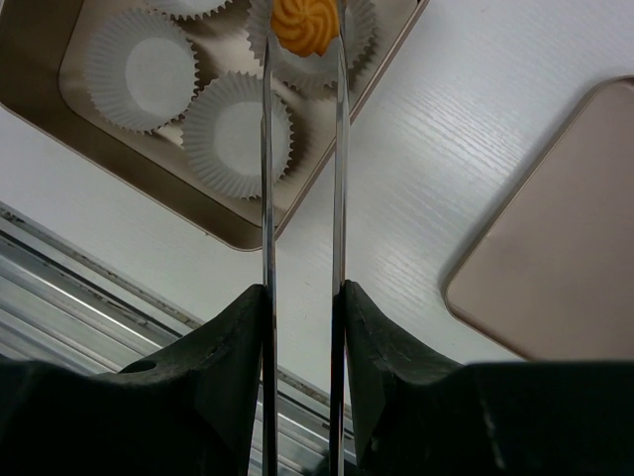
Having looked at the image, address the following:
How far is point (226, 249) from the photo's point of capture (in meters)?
0.291

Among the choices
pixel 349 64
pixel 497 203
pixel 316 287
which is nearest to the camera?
pixel 349 64

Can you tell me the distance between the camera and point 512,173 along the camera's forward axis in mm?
257

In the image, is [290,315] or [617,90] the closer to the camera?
[617,90]

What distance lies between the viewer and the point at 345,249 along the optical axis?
27.8 centimetres

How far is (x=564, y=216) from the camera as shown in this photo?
26.0 centimetres

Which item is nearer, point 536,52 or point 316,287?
point 536,52

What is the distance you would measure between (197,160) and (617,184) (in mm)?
270

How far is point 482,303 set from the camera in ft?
0.927

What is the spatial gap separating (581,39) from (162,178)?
0.271 meters

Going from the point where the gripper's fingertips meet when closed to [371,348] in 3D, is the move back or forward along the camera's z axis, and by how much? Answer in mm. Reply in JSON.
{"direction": "back", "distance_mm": 65}

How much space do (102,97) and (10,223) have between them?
0.146 m

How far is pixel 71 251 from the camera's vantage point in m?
0.303

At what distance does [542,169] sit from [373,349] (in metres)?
0.225

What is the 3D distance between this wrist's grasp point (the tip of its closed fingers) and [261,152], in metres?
0.137

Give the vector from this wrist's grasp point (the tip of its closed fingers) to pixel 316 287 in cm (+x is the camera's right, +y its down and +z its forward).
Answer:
(0.3, 1.5, 14.5)

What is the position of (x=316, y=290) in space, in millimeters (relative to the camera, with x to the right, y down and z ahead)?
(-2, 37, 295)

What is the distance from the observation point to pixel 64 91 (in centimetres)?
26.1

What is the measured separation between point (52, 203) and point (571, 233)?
372mm

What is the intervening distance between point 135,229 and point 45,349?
145 millimetres

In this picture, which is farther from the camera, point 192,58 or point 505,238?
point 505,238

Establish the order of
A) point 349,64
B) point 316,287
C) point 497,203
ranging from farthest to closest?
point 316,287 → point 497,203 → point 349,64

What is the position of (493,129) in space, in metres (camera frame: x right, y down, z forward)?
(0.112, -0.071, 0.250)

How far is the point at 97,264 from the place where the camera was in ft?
0.996

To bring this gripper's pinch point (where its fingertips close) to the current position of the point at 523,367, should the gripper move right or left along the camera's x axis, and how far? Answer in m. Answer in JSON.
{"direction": "right", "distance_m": 0.023}

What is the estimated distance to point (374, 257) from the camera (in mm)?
283

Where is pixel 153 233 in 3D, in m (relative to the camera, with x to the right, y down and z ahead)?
(-0.124, -0.006, 0.291)
